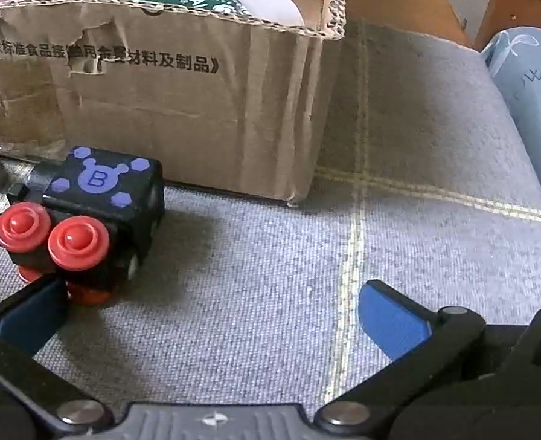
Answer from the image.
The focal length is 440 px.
Distance of the spot at pixel (488, 304) from the lens?
Answer: 16.2 cm
How much distance separates the camera from the spot at pixel (434, 216)?
Answer: 18.8 cm
I'm checking: the spot at pixel (248, 101) further than 26 cm from the camera? Return a boolean.
Answer: False
Which is the more distant of the spot at pixel (514, 252) and the spot at pixel (296, 436)?
Answer: The spot at pixel (514, 252)
How far does the camera sit from the spot at pixel (184, 310)?
Answer: 14.9 cm
From the spot at pixel (248, 101), how far is the spot at pixel (434, 216)?
Answer: 9.9 cm
Estimate, in the real 3D scene, the distance from the spot at pixel (309, 42) to the spot at pixel (296, 436).
Answer: 10.3 cm
